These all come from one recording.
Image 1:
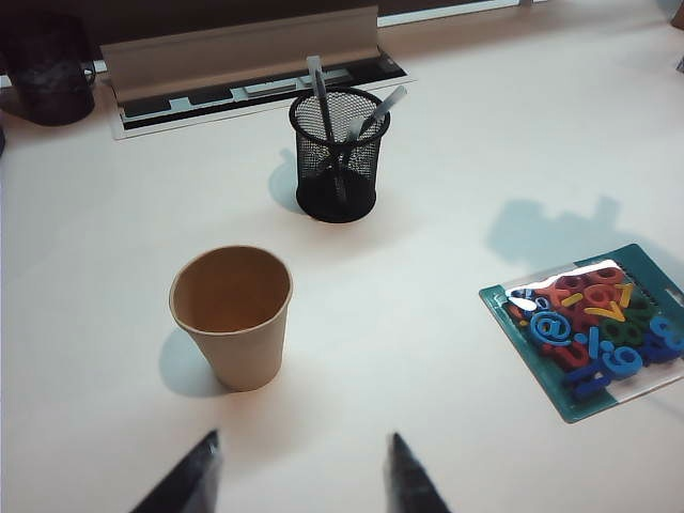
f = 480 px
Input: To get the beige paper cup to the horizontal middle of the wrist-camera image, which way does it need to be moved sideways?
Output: right
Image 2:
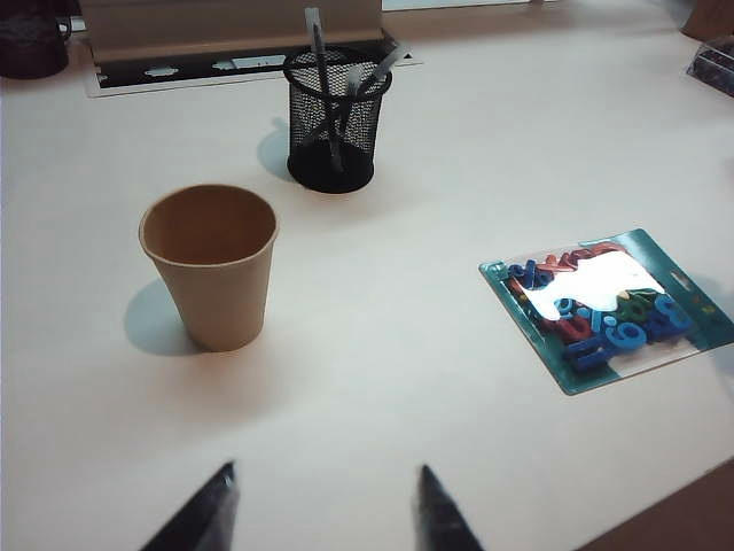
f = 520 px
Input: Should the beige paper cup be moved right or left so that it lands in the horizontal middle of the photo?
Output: right
